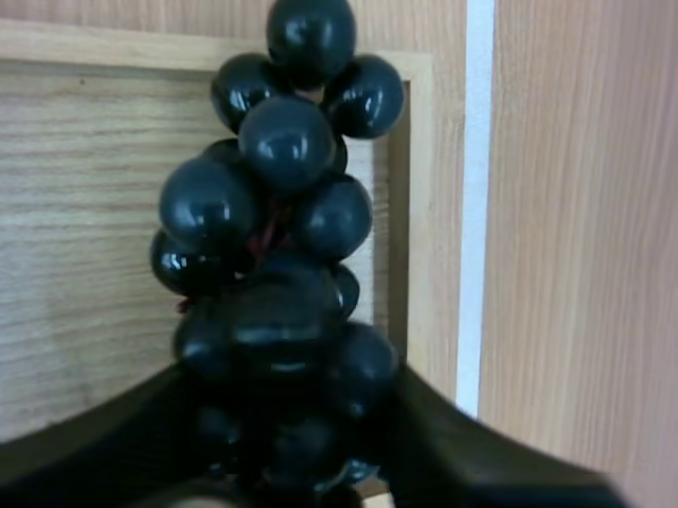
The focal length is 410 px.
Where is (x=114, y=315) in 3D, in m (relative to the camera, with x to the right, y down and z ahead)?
(-0.069, 0.018, 0.124)

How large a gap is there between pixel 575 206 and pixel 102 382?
0.199m

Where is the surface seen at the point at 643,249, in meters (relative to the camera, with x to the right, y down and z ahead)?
(0.152, -0.005, 0.204)

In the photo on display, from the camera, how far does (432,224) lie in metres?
0.162

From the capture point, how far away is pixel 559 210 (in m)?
0.181

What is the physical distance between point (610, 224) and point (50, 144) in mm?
223

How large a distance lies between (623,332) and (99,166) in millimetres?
247

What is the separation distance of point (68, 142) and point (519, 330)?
18.7 centimetres

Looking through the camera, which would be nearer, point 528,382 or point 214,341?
point 214,341

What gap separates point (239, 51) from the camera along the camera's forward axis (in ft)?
0.347

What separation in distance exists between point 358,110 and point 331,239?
34 mm

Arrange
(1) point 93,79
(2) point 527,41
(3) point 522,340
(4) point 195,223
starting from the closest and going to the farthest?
(4) point 195,223, (1) point 93,79, (2) point 527,41, (3) point 522,340

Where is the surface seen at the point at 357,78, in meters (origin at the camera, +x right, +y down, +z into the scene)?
(0.004, -0.045, 0.103)

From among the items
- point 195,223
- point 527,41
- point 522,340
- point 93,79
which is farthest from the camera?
point 522,340

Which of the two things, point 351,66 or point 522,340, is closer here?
point 351,66

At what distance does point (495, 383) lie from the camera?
192 millimetres

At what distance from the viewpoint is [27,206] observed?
0.110 meters

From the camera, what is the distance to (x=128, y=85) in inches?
4.35

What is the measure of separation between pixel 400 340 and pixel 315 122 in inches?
3.33

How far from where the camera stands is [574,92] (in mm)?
170

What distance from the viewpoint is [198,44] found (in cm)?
10.2

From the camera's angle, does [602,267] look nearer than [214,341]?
No

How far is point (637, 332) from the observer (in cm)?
21.7
